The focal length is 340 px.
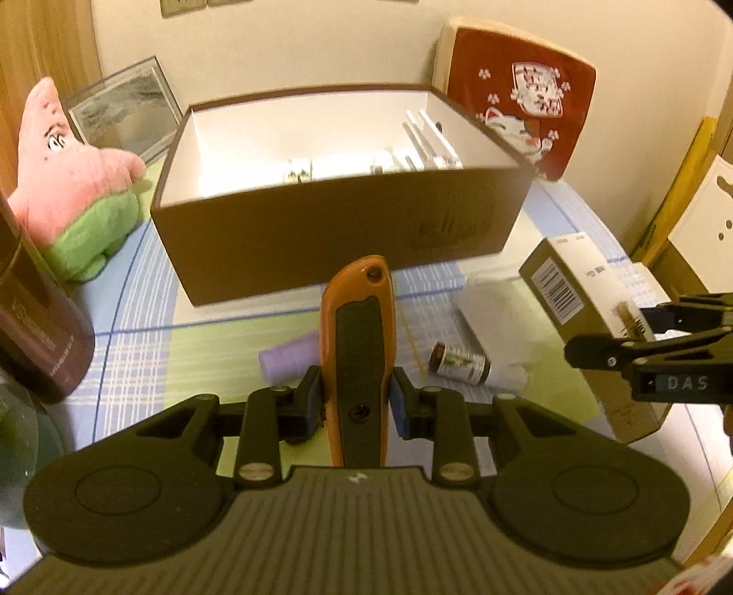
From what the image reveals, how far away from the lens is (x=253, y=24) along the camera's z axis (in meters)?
0.435

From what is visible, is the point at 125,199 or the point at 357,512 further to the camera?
the point at 125,199

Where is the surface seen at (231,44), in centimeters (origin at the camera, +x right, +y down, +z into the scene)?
(-22.0, -43.1, 45.2)

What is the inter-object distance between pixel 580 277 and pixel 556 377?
0.136m

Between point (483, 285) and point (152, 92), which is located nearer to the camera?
point (483, 285)

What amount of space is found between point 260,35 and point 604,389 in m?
0.668

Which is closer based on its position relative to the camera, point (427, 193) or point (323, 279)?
point (427, 193)

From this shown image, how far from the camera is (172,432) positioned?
76 mm

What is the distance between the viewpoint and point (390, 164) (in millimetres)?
429

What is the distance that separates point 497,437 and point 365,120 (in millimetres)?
458

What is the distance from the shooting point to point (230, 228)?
0.241 meters

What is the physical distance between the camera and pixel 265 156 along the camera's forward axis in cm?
44.4

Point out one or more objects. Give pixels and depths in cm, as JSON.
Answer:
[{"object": "brown open box", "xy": [321, 238], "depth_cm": 27.6}, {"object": "orange utility knife", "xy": [358, 348], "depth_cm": 13.1}]

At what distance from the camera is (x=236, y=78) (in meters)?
0.503

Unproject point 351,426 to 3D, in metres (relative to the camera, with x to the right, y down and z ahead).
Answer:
(-0.002, 0.056, 0.132)

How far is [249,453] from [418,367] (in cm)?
22.3

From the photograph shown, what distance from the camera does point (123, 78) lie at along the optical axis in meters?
0.370

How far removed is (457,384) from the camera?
0.263 meters
